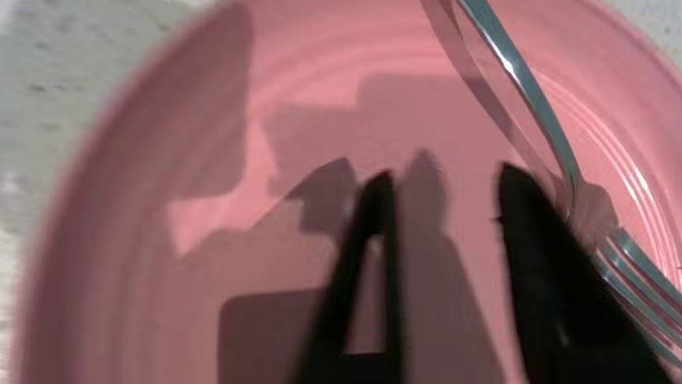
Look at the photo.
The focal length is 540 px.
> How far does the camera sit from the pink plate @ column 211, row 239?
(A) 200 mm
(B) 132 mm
B
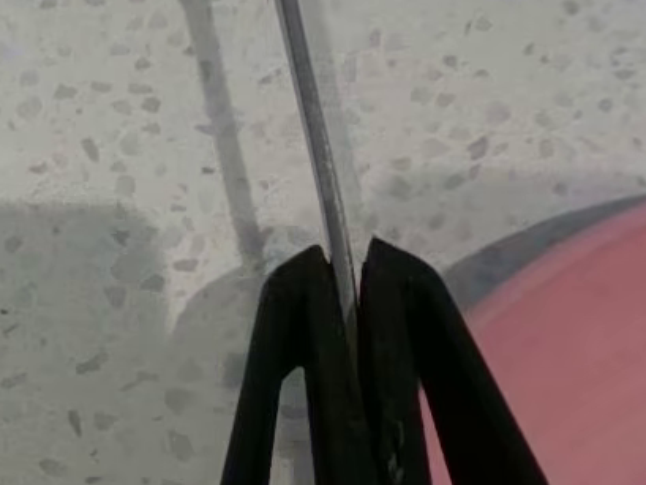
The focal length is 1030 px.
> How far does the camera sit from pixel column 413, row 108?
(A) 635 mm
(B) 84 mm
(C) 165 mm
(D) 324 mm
C
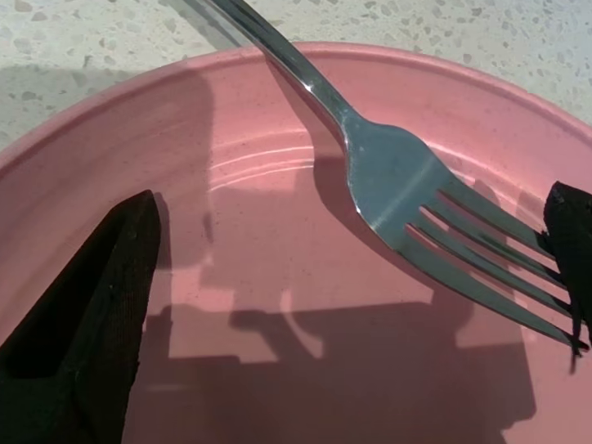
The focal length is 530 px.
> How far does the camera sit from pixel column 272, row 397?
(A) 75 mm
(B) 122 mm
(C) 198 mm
B
